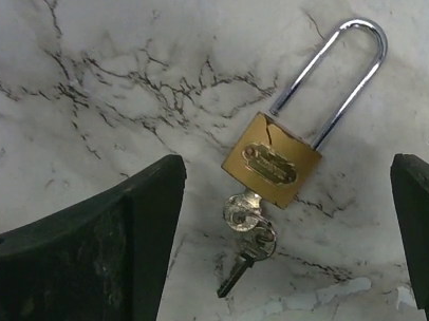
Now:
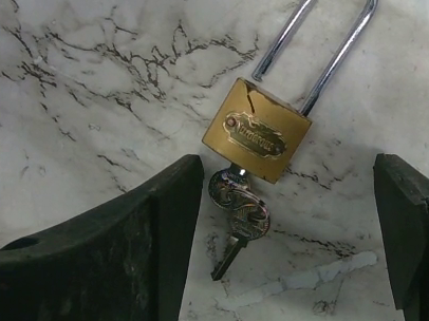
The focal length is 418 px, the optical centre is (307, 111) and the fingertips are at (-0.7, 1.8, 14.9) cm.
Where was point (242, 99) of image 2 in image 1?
[261, 131]
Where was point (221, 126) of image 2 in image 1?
[240, 154]
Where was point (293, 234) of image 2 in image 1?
[296, 258]
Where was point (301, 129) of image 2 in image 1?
[312, 161]
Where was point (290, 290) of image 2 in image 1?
[289, 311]
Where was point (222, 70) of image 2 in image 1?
[242, 103]
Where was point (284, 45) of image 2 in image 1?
[300, 86]
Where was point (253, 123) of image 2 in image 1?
[269, 153]
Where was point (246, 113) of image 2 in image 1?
[264, 144]
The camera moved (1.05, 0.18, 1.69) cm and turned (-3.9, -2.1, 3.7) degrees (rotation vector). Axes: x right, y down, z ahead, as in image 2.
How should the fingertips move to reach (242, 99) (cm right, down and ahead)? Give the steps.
In image 1: (261, 131)
Lens distortion: small
Corrected for the turn = (261, 131) rotated by (3.9, 2.1, -3.7) degrees = (277, 105)
Shift in x = 277 - 242 = 35 px
Pixels from centre = 277 - 307 = -30 px
Depth = (focal length × move right - pixels from centre × move ahead) / shift = (418 × 1.05 - (-30) × 1.69) / 35 = (438.9 - (-50.7)) / 35 = 489.6 / 35 = 14.0 cm
Right of the camera = (x - centre x) × depth / focal length = (242 - 307) × 14.0 / 418 = -2.2 cm
Down from the camera = (y - centre y) × depth / focal length = (99 - 111) × 14.0 / 418 = -0.4 cm
Offset = (right, down, depth) - fingertips = (-2.2, -0.4, 14.0) - (-0.7, 1.8, 14.9) = (-1.5, -2.2, -0.9) cm
If I closed now, would that point be between the fingertips? no
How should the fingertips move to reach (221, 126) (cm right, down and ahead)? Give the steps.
In image 1: (240, 154)
Lens distortion: small
Corrected for the turn = (240, 154) rotated by (3.9, 2.1, -3.7) degrees = (258, 129)
Shift in x = 258 - 221 = 37 px
Pixels from centre = 258 - 307 = -49 px
Depth = (focal length × move right - pixels from centre × move ahead) / shift = (418 × 1.05 - (-49) × 1.69) / 37 = (438.9 - (-82.81)) / 37 = 521.71 / 37 = 14.1 cm
Right of the camera = (x - centre x) × depth / focal length = (221 - 307) × 14.1 / 418 = -2.9 cm
Down from the camera = (y - centre y) × depth / focal length = (126 - 111) × 14.1 / 418 = 0.5 cm
Offset = (right, down, depth) - fingertips = (-2.9, 0.5, 14.1) - (-0.7, 1.8, 14.9) = (-2.2, -1.3, -0.8) cm
If I closed now, would that point be between the fingertips? maybe
